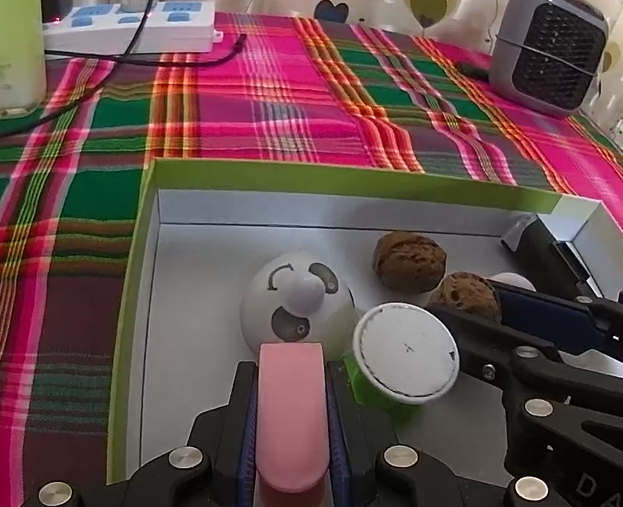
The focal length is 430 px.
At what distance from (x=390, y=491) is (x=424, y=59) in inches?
16.63

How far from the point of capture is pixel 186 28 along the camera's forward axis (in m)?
0.29

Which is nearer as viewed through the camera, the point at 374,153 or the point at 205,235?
the point at 205,235

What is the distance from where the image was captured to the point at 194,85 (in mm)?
266

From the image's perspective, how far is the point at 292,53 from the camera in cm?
33.7

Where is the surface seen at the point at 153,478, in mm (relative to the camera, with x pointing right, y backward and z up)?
(-29, -68, -42)

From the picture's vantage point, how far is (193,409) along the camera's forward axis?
0.13 m

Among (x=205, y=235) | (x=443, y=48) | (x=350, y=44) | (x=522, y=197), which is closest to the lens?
(x=205, y=235)

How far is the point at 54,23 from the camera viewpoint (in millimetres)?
271

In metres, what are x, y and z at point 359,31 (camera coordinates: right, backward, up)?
(0.055, -0.420, 0.241)

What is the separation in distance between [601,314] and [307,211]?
127mm

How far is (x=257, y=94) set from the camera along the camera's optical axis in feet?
0.89

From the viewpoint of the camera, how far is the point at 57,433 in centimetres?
11.0

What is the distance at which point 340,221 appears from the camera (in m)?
0.19

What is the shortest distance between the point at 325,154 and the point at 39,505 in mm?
214

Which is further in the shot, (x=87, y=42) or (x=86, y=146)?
(x=87, y=42)

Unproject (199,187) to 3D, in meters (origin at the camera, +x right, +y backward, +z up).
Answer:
(-0.044, -0.165, 0.026)

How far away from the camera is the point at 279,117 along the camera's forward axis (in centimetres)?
25.2

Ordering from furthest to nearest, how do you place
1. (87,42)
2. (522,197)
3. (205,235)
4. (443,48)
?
(443,48) → (87,42) → (522,197) → (205,235)

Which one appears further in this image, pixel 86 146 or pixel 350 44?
pixel 350 44

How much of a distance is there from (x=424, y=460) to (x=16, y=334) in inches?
5.58

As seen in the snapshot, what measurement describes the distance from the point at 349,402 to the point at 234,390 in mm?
28

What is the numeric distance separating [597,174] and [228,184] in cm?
33.1
